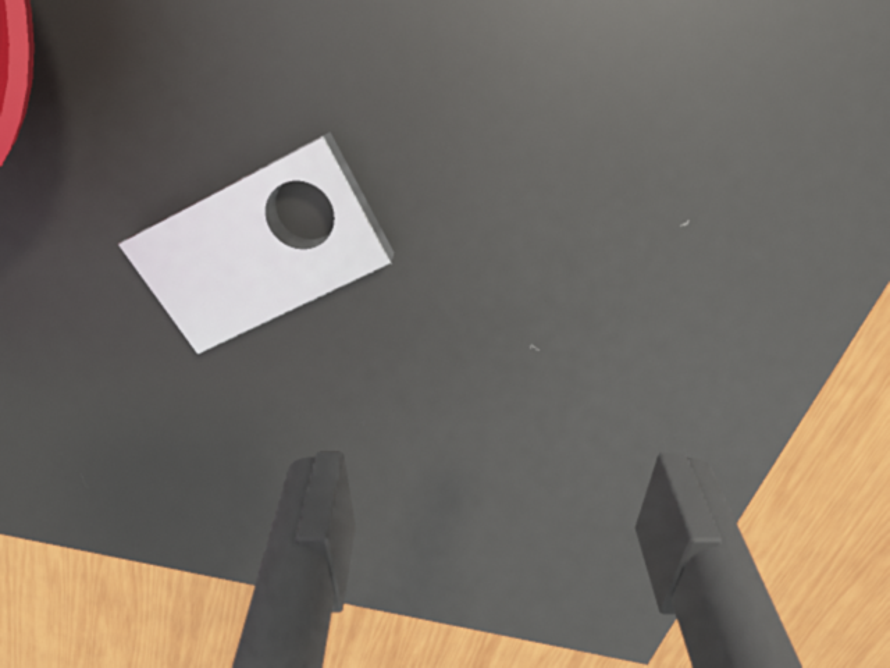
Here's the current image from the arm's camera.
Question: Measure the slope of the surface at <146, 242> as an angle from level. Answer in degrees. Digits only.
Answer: 0

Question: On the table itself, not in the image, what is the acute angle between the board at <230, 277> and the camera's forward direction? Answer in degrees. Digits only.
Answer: 65

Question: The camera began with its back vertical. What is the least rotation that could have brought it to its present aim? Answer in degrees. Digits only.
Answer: 66

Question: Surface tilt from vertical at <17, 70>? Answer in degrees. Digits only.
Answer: 90

